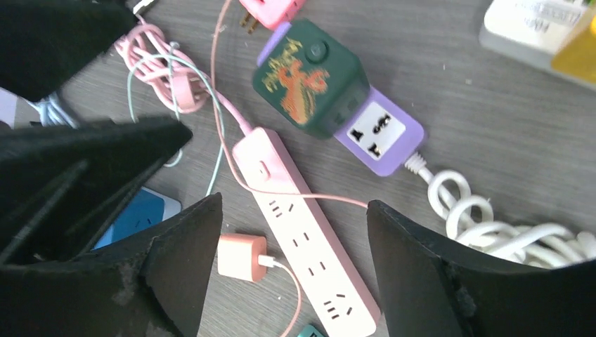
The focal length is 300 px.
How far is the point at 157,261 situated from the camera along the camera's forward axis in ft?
0.268

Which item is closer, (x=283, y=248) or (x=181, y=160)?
(x=283, y=248)

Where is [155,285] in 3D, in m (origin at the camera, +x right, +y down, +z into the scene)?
(-0.039, 0.031, 0.081)

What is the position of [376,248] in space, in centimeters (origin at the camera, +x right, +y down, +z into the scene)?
(3.3, 3.3, 12.9)

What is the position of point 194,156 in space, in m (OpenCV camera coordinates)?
(-0.123, -0.016, 0.355)

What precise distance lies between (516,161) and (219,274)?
0.304 m

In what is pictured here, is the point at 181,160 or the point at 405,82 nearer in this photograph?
the point at 405,82

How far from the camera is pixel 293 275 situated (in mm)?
275

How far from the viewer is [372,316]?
243 millimetres

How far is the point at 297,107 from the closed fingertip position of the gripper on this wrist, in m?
0.068

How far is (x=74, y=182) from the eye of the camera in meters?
0.105

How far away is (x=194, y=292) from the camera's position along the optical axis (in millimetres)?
111

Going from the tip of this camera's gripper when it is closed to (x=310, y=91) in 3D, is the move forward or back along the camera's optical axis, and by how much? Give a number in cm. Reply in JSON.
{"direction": "forward", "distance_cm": 3.7}

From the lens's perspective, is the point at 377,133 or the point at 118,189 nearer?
the point at 118,189

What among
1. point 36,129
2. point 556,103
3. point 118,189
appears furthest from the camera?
point 556,103

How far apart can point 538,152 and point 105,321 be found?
0.261 metres

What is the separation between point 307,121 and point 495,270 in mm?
139

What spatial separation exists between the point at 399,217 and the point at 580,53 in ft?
0.440

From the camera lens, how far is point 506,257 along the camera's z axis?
0.612 ft

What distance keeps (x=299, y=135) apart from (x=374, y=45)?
10.3 cm

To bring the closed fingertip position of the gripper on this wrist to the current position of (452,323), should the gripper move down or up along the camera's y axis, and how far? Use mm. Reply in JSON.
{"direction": "down", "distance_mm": 17}

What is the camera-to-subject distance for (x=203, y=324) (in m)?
0.356

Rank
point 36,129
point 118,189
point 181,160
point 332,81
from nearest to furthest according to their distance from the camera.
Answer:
point 36,129 → point 118,189 → point 332,81 → point 181,160

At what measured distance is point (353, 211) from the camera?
0.273 meters

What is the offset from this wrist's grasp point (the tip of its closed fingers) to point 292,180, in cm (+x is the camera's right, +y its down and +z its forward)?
(-0.3, -0.8, 11.9)

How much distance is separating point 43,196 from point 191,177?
0.849 feet

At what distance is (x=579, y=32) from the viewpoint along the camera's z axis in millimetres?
148
